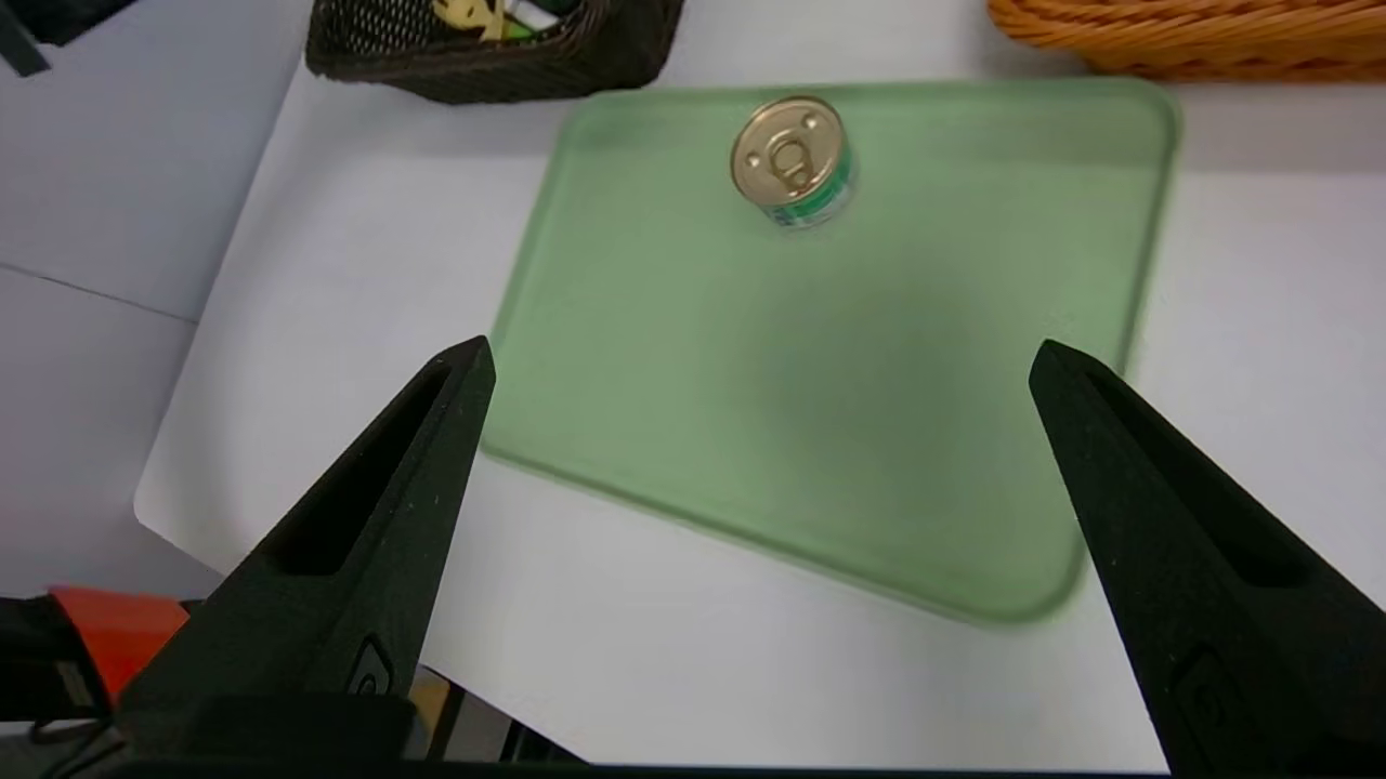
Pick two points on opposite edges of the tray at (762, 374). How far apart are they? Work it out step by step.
True size ≈ 27.4 cm
Opposite edges: (764, 549), (869, 86)
Size in pixels = sqrt((869 - 764)^2 + (549 - 86)^2) = 475 px
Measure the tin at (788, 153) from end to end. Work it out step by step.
True size ≈ 7.1 cm
Opposite edges: (771, 101), (812, 225)
Size in pixels = sqrt((812 - 771)^2 + (225 - 101)^2) = 131 px
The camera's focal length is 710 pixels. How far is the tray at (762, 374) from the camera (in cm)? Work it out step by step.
Distance from the camera = focal length * true size / size in pixels = 710 * 27.4 / 475 = 41.0 cm
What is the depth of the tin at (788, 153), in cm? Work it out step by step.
Distance from the camera = focal length * true size / size in pixels = 710 * 7.1 / 131 = 38.5 cm
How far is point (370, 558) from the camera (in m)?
0.081
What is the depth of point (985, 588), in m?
0.321
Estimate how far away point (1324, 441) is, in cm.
28.4
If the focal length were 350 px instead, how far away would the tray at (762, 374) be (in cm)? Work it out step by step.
Distance from the camera = focal length * true size / size in pixels = 350 * 27.4 / 475 = 20.2 cm
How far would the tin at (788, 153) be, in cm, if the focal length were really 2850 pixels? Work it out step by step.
Distance from the camera = focal length * true size / size in pixels = 2850 * 7.1 / 131 = 154.5 cm
